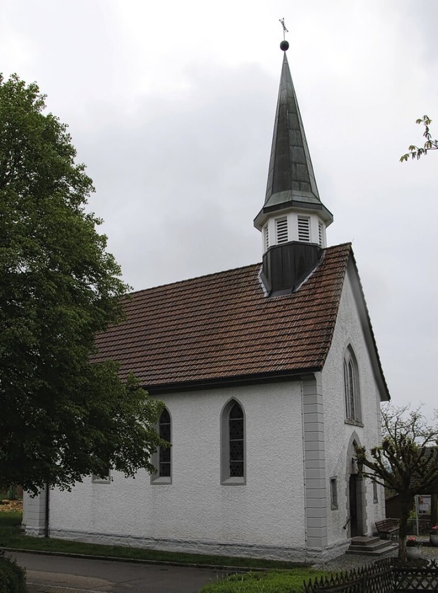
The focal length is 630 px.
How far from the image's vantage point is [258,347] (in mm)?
18234

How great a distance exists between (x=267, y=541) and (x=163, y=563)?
2.73 m

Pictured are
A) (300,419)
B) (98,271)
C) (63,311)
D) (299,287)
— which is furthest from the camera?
(299,287)

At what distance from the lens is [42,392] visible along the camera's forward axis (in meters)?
11.5

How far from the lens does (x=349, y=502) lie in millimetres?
17844

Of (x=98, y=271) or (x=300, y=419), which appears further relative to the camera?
(x=300, y=419)

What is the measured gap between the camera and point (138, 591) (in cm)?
1284

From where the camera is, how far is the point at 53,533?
21172mm

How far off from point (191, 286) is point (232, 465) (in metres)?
7.84

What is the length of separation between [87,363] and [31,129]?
15.3 feet

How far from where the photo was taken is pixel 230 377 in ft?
58.0

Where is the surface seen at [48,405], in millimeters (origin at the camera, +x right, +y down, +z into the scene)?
(-3106, 1979, 11461)

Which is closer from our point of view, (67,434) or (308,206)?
(67,434)

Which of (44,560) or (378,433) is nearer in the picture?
(44,560)

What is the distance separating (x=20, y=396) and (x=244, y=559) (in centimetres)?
794

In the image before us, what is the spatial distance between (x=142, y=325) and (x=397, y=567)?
47.9 ft

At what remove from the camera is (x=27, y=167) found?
12.4 meters

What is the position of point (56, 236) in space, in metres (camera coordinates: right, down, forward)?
(-2.97, -1.09, 11.52)

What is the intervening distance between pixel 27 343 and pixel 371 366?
576 inches

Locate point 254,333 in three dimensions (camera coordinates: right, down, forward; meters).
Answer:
(1.08, 1.11, 18.94)

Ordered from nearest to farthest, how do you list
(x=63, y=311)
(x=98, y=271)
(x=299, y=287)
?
1. (x=63, y=311)
2. (x=98, y=271)
3. (x=299, y=287)

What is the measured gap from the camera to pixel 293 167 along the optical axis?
2181 cm

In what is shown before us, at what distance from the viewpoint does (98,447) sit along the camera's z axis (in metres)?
12.5
